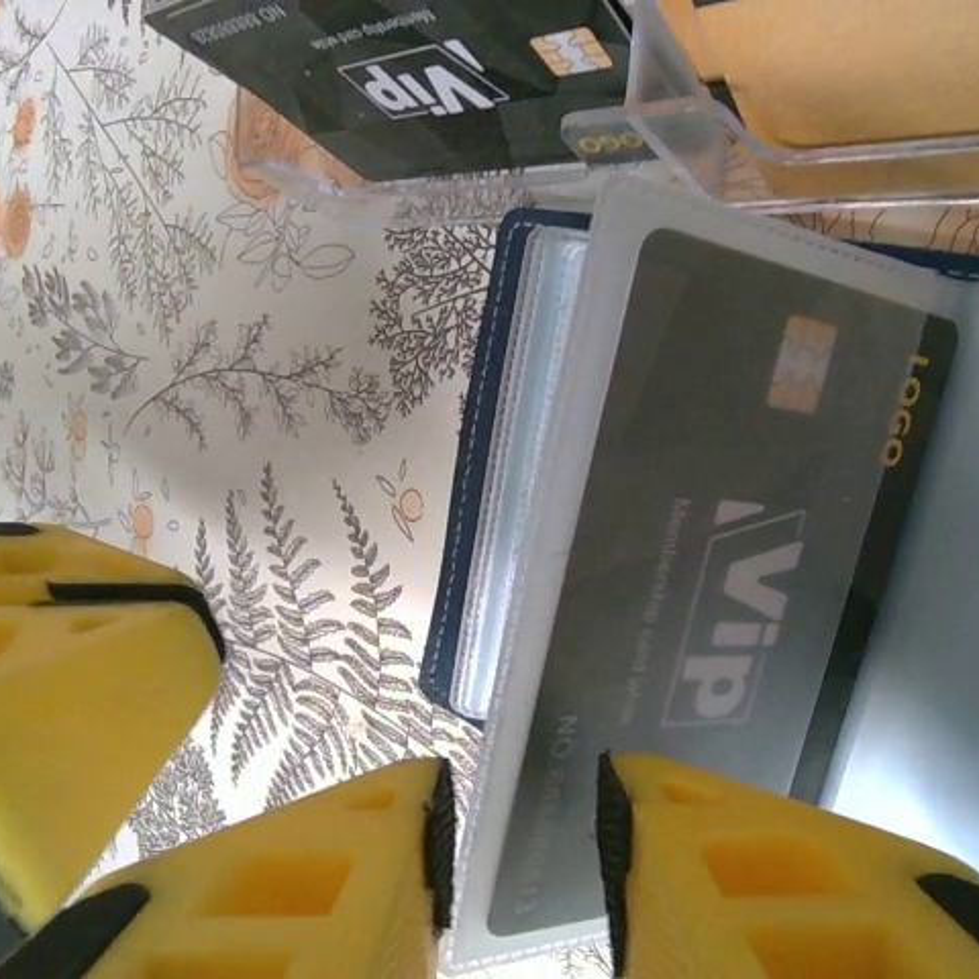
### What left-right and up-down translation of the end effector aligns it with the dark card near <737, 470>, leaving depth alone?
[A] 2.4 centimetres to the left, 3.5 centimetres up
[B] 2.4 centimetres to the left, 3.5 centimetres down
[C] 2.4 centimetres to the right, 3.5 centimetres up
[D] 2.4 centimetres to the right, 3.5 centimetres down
C

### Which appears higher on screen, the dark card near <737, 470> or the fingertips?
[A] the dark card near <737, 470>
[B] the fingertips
A

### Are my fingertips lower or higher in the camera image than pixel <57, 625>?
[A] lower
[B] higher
A

